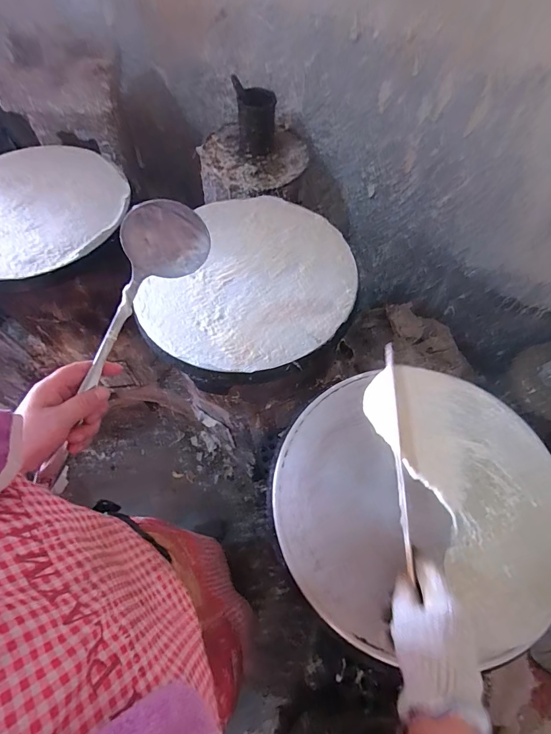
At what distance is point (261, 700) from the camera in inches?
41.84

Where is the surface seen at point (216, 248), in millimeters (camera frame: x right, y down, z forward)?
(-108, -209, 709)

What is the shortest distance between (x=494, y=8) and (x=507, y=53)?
0.257 feet

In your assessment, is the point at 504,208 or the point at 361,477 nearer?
the point at 361,477

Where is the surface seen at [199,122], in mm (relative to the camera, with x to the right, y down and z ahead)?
(-221, -706, 1176)

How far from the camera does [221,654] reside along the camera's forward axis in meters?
0.415

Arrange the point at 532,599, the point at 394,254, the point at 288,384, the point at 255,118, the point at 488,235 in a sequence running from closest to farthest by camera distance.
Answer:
the point at 532,599 → the point at 288,384 → the point at 255,118 → the point at 488,235 → the point at 394,254

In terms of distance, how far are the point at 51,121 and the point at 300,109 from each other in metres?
0.615

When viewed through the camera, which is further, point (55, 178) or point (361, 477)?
point (55, 178)

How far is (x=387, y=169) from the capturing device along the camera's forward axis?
3.508 ft

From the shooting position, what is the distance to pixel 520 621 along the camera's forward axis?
1.355ft

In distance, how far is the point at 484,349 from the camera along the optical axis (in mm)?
1442

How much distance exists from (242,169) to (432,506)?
0.884m

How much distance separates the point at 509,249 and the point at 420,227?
254 mm

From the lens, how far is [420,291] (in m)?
1.370

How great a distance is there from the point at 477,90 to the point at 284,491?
944 millimetres

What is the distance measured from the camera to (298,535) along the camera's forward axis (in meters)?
0.470

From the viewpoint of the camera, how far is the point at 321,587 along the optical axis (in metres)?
0.441

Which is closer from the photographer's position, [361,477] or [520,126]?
[361,477]

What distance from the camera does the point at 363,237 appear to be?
4.132 feet

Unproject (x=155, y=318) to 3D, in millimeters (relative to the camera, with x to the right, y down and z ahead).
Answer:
(-200, -75, 641)

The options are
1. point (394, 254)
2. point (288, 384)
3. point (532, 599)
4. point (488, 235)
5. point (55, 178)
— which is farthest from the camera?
point (394, 254)

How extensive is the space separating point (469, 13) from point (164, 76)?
73.6 cm
